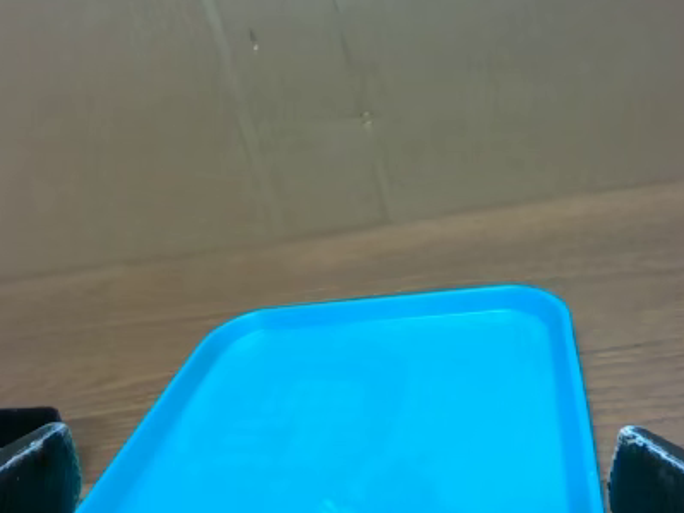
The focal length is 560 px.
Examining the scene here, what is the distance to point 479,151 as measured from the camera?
58.9 centimetres

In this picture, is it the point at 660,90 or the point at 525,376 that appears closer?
the point at 525,376

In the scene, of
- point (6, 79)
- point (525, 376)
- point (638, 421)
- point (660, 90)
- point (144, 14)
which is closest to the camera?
point (638, 421)

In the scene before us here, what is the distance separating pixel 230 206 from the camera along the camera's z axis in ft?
2.298

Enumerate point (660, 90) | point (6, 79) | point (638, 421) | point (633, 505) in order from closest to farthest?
1. point (633, 505)
2. point (638, 421)
3. point (660, 90)
4. point (6, 79)

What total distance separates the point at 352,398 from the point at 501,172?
1.056 feet

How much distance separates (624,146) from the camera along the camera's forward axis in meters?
0.548

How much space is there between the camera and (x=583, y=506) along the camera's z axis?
0.265 meters

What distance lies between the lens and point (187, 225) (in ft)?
2.397

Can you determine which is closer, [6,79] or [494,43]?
[494,43]

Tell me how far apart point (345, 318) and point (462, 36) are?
299 millimetres

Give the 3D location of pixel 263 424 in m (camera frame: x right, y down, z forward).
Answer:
(-0.055, 0.118, 0.391)

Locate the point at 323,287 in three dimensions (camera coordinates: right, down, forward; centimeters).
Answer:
(-1.9, 3.1, 55.9)

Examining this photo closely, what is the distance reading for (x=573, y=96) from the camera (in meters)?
0.540

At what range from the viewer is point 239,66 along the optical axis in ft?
2.019

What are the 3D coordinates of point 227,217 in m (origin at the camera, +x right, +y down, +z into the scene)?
(-0.146, -0.050, 0.709)

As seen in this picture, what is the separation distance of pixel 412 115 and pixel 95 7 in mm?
383

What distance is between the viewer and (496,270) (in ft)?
1.624

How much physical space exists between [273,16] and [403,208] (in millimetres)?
251

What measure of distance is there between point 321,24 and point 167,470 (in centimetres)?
44.3

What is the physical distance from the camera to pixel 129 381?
19.56 inches

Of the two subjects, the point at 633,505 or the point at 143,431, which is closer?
the point at 633,505

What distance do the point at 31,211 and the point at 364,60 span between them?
1.752ft
